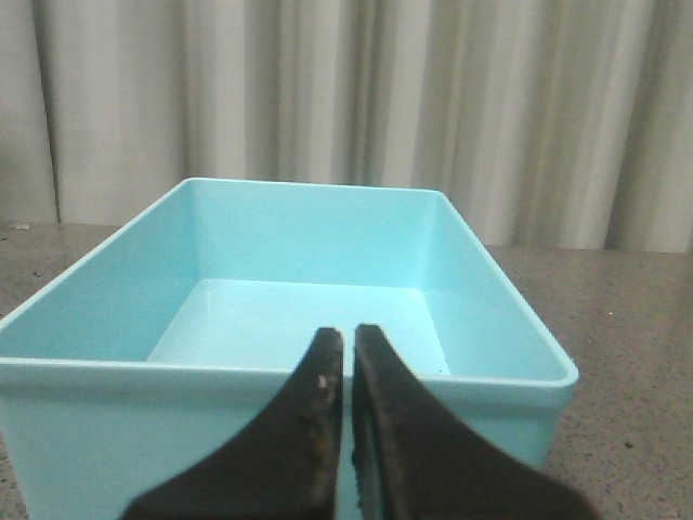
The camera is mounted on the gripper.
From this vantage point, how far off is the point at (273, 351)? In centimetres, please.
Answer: ~40.1 cm
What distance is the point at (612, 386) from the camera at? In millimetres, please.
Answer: ~401 mm
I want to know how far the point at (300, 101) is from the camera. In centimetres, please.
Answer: ~66.1 cm
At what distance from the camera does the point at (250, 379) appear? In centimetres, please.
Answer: ~20.6 cm
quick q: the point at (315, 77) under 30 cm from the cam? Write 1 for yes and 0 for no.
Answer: 0
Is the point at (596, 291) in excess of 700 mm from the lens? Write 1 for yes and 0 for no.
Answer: 0
